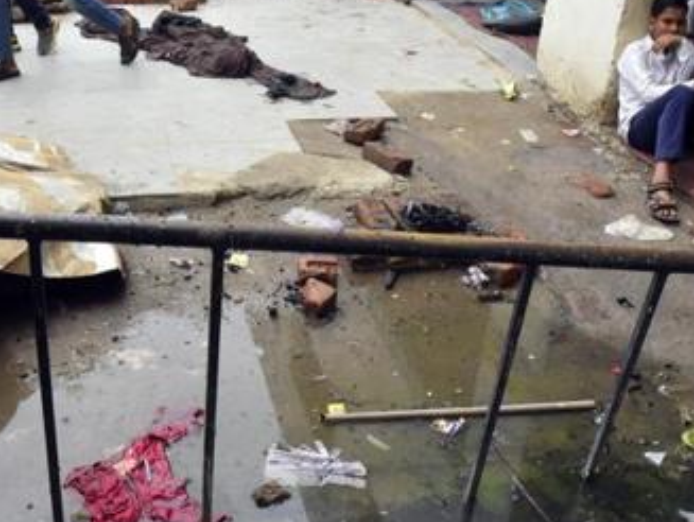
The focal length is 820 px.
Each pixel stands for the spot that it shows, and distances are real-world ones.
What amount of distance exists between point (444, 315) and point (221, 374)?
3.20ft

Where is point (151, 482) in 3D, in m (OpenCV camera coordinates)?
(-0.56, 0.64, 2.47)

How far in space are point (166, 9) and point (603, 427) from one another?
5841 millimetres

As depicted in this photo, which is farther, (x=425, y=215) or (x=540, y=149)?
(x=540, y=149)

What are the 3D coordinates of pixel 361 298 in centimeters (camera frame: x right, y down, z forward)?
(7, 16, 347)

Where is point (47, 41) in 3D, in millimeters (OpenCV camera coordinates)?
(-2048, -1522, 5866)

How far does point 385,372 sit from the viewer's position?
303 cm

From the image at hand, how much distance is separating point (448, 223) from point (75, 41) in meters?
3.80

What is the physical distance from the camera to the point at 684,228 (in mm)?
4215

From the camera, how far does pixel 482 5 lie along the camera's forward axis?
8222 millimetres

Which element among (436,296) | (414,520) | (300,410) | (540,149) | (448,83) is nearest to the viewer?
(414,520)

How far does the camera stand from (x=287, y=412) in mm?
2797

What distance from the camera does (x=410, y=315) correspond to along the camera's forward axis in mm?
3385

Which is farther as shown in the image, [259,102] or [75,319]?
[259,102]

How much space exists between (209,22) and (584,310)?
4.80m

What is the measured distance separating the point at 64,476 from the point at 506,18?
6.09m

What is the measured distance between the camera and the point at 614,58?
509cm

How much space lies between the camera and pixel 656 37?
15.4 ft

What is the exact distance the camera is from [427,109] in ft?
18.1

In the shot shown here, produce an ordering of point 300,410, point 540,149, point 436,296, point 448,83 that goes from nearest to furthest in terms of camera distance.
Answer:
1. point 300,410
2. point 436,296
3. point 540,149
4. point 448,83

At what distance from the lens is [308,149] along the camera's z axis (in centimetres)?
471

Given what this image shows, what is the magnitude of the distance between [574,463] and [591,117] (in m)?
3.32

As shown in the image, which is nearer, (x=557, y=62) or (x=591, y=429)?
(x=591, y=429)
